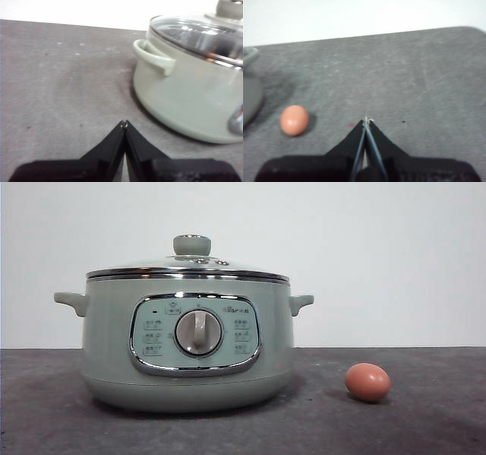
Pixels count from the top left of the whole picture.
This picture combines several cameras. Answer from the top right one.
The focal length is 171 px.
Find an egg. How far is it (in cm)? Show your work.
Pixel: (293, 120)
Endpoints: (290, 135), (298, 105)
Apparent span = √((298 - 290)² + (135 - 105)²) = 31 px
Physical span ≈ 5.1 cm
Depth = focal length · physical span / apparent span = 171 · 5.1 / 31 = 28.1 cm
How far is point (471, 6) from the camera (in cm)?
65.5
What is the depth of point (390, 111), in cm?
31.5
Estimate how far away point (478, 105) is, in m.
0.306
